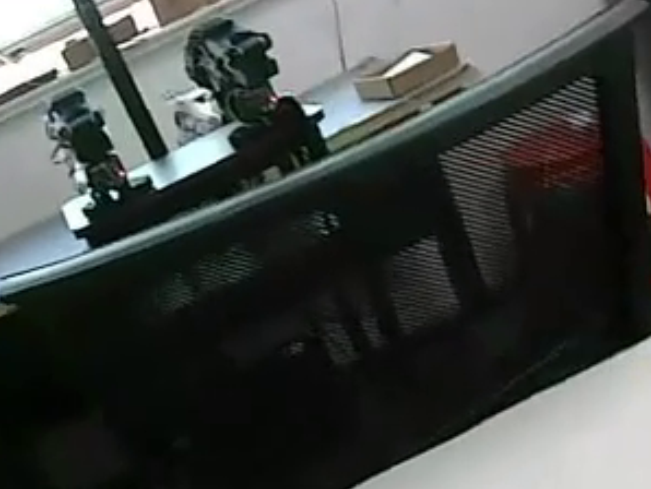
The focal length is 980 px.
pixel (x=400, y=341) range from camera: 0.728 m
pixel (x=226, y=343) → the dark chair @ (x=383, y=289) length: 0.118 m
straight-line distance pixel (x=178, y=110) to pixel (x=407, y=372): 1.180 m
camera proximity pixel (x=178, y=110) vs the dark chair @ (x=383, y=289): The dark chair @ (x=383, y=289)
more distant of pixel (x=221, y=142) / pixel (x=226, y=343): Pixel (x=221, y=142)
